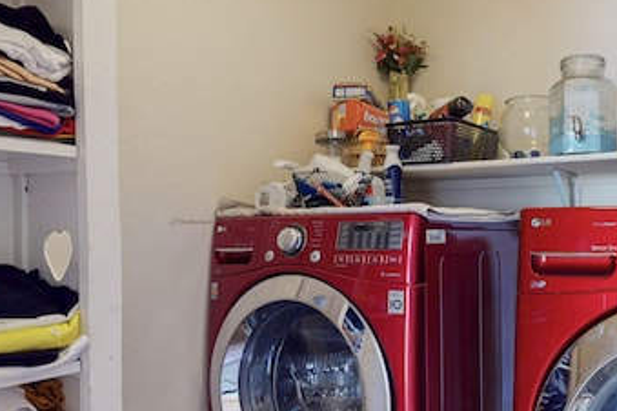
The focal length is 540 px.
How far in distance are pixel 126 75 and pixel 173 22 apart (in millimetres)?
218

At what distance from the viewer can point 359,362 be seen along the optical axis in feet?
4.00

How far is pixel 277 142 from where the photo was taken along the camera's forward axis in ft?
6.09

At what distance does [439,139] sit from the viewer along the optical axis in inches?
69.5

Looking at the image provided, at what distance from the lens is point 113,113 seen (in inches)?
42.0

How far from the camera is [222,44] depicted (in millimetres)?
1706

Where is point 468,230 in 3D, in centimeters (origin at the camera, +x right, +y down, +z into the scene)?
(43, 7, 138)

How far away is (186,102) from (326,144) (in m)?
0.56

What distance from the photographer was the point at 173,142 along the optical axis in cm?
157

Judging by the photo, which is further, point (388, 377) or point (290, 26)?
point (290, 26)

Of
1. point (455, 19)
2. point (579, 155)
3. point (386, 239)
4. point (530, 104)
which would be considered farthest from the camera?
point (455, 19)

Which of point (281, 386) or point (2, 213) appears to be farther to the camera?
point (281, 386)

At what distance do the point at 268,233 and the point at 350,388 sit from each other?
466 millimetres

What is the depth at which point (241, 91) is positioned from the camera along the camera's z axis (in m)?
1.75

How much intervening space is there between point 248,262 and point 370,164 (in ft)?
1.78

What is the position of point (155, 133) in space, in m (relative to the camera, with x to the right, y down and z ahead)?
(-0.38, -0.18, 1.53)

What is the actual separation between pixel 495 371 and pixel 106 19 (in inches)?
51.2

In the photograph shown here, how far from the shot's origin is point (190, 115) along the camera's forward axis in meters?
1.61

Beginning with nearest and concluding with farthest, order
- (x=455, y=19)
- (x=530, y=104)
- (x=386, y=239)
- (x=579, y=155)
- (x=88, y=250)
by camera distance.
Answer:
(x=88, y=250), (x=386, y=239), (x=579, y=155), (x=530, y=104), (x=455, y=19)

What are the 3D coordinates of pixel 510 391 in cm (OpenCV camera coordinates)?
(64, 60, 160)

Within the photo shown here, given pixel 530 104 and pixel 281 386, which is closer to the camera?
pixel 281 386

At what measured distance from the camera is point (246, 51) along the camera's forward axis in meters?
1.77

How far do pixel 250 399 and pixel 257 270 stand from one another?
1.16ft
